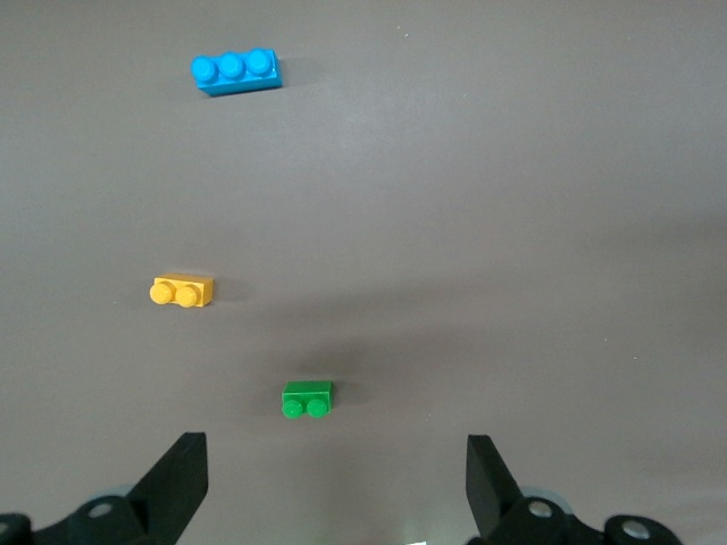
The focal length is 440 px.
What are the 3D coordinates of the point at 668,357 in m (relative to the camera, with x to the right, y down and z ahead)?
(0.425, 0.112, 0.615)

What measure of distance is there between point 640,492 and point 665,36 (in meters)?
0.631

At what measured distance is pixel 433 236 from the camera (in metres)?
0.581

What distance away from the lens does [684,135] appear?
559 mm

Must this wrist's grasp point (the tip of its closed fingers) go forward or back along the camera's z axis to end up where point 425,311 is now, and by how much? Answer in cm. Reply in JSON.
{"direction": "forward", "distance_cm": 43.5}

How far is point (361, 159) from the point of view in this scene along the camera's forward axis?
0.562m

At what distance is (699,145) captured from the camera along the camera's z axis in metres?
0.561

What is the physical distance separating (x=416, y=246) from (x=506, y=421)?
0.287 meters

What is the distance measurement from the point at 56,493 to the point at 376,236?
1.989 feet

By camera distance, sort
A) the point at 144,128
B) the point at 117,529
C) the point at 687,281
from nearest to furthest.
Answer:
the point at 117,529
the point at 144,128
the point at 687,281

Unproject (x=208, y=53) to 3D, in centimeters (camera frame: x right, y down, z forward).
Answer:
(-19.5, -27.5, 53.7)

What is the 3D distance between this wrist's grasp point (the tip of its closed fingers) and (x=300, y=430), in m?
0.501

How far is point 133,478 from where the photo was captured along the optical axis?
64.3cm

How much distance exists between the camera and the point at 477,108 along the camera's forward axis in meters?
0.551

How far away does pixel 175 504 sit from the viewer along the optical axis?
12.5 cm

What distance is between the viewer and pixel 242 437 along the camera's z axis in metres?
0.633

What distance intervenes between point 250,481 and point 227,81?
549mm

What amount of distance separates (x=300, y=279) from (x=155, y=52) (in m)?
0.332

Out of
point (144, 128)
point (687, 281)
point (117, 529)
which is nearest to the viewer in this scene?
point (117, 529)

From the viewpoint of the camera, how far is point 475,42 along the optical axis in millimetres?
536

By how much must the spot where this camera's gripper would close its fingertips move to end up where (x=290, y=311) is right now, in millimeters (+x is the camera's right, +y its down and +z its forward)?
(-94, -16, 435)

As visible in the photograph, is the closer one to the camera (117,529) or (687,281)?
(117,529)

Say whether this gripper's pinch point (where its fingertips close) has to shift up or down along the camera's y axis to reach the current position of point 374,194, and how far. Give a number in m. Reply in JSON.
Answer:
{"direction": "up", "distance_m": 0.169}

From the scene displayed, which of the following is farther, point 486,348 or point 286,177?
point 486,348

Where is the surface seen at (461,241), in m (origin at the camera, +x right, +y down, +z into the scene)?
(0.125, -0.048, 0.582)

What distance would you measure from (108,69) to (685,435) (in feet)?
3.050

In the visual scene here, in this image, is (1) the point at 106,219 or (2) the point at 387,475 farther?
(2) the point at 387,475
